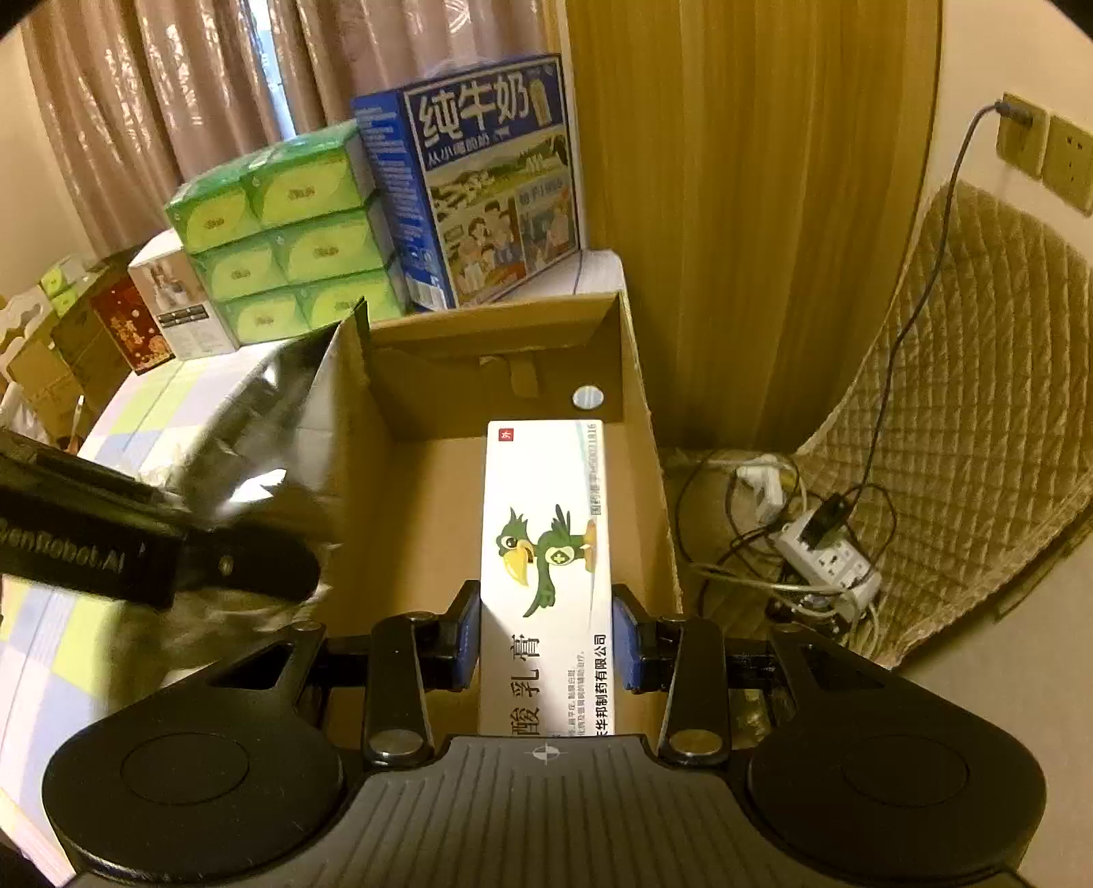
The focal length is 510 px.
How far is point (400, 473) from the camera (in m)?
0.412
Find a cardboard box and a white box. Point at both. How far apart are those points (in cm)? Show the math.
Cardboard box: at (468, 155), depth ~ 42.8 cm
White box: at (544, 667), depth ~ 11.8 cm
Difference across the image ~ 36.2 cm
Depth difference = 42.8 - 11.8 = 31.0 cm
Straight-line distance = sqrt(difference across the image**2 + depth difference**2) = sqrt(36.2**2 + 31.0**2) = 47.7 cm
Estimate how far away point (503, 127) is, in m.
0.433
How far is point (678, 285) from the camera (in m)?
0.642
